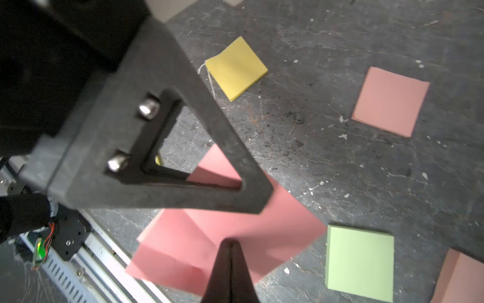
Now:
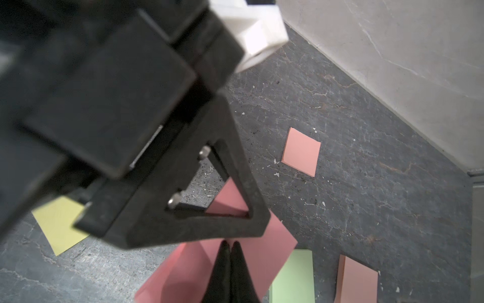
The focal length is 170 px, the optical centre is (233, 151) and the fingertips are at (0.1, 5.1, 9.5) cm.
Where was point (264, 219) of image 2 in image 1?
[260, 193]
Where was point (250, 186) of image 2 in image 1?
[234, 151]
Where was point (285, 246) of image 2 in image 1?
[304, 228]
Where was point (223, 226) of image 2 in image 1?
[196, 196]
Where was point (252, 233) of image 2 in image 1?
[242, 208]
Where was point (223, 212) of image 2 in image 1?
[207, 181]
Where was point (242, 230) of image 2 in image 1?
[226, 203]
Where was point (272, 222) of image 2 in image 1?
[278, 197]
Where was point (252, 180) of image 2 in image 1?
[238, 143]
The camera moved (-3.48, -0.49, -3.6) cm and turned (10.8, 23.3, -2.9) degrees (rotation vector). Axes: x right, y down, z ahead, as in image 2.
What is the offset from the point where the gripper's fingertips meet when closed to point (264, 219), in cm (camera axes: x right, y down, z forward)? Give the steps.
Match in image 1: (260, 193)
Lens distortion: small
With the camera's turn undone = (260, 193) rotated by (-10.8, -23.3, 2.9) degrees = (186, 231)
Disparity in x = 186 - 264 = -78 px
Pixels from centre = 186 - 233 = -47 px
Depth = (focal length * move right - pixels from centre * move ahead) / disparity = (170 * (-3.48) - (-47) * (-3.6)) / (-78) = (-591.6 - 169.2) / (-78) = -760.8 / (-78) = 9.8 cm
Right of the camera ~ 1.8 cm
Down from the camera ~ 3.6 cm
Offset = (right, down, depth) - fingertips = (1.8, 3.6, 9.8) - (0.1, 5.1, 9.5) = (1.7, -1.5, 0.3) cm
Would closing now pinch that exact spot? maybe
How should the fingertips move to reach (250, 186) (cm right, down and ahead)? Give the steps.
Match in image 1: (234, 151)
Lens distortion: small
With the camera's turn undone = (234, 151) rotated by (-10.8, -23.3, 2.9) degrees = (159, 183)
Disparity in x = 159 - 250 = -91 px
Pixels from centre = 159 - 233 = -74 px
Depth = (focal length * move right - pixels from centre * move ahead) / disparity = (170 * (-3.48) - (-74) * (-3.6)) / (-91) = (-591.6 - 266.4) / (-91) = -858 / (-91) = 9.4 cm
Right of the camera ~ 1.0 cm
Down from the camera ~ 1.8 cm
Offset = (right, down, depth) - fingertips = (1.0, 1.8, 9.4) - (0.1, 5.1, 9.5) = (0.9, -3.3, -0.1) cm
Would closing now pinch that exact spot? no
